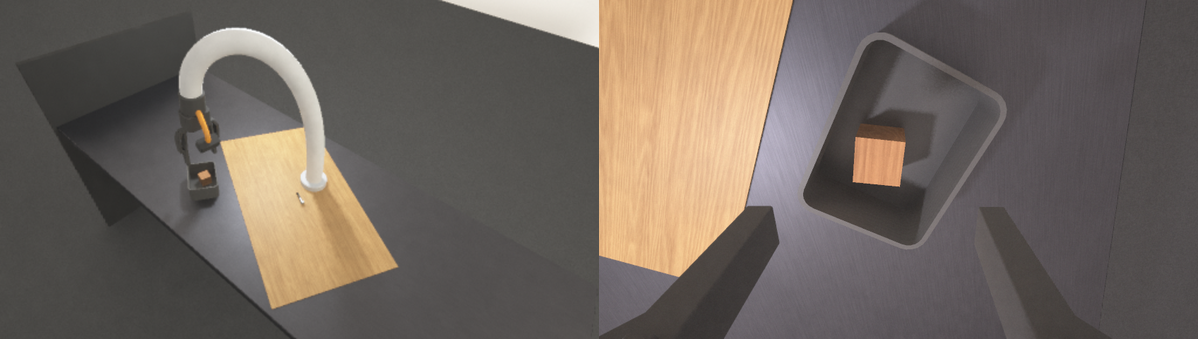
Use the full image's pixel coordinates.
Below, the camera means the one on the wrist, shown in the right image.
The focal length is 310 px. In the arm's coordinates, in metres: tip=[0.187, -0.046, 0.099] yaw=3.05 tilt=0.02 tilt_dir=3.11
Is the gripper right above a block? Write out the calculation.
Block: pixel (879, 155)
Where the gripper would land: (883, 151)
Offset right in the picture ≈ -0.003 m
Offset up in the picture ≈ -0.002 m
Picture right, in the arm's axes = (cos(yaw), sin(yaw)) = (cos(3.05), sin(3.05)) = (-0.996, 0.091)
Picture up, in the arm's axes = (-sin(yaw), cos(yaw)) = (-0.091, -0.996)
Move = offset right * picture right + offset up * picture up = -0.003 * (-0.996, 0.091) + (-0.002) * (-0.091, -0.996) = (0.003, 0.002) m
New position = tip + move = (0.187, -0.046) + (0.003, 0.002) = (0.190, -0.044) m
Length of the move = sqrt(0.003^2 + 0.002^2) = 0.004 m
Lined up (within 0.02 m)? 0.004 < 0.02, so yes
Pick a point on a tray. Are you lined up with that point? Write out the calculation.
Tray: pixel (933, 137)
Where the gripper would land: (883, 151)
Offset right in the picture ≈ 0.036 m
Offset up in the picture ≈ -0.001 m
Picture right, in the arm's axes = (cos(yaw), sin(yaw)) = (cos(3.05), sin(3.05)) = (-0.996, 0.091)
Picture up, in the arm's axes = (-sin(yaw), cos(yaw)) = (-0.091, -0.996)
Move = offset right * picture right + offset up * picture up = 0.036 * (-0.996, 0.091) + (-0.001) * (-0.091, -0.996) = (-0.036, 0.004) m
New position = tip + move = (0.187, -0.046) + (-0.036, 0.004) = (0.151, -0.042) m
Length of the move = sqrt((-0.036)^2 + 0.004^2) = 0.036 m
Lined up (within 0.02 m)? 0.036 >= 0.02, so no
